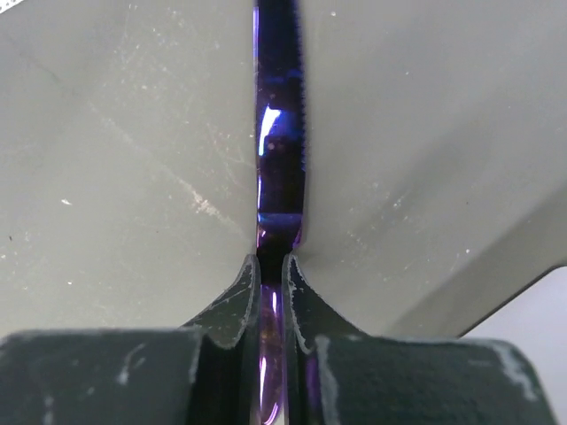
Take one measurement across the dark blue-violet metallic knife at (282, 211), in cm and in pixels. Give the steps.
True size ≈ 1.8 cm
Edge pixels: (257, 212), (302, 211)
Apparent size = √((302 - 257)² + (212 - 211)²) = 45 px
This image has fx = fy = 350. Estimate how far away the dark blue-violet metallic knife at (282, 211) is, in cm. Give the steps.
Distance from the camera = focal length · true size / apparent size = 350 · 1.8 / 45 = 14.0 cm
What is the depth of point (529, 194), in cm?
13.7
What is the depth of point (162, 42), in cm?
12.7
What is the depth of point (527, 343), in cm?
13.1
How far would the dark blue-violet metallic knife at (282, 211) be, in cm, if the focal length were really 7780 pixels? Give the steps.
Distance from the camera = focal length · true size / apparent size = 7780 · 1.8 / 45 = 311.2 cm
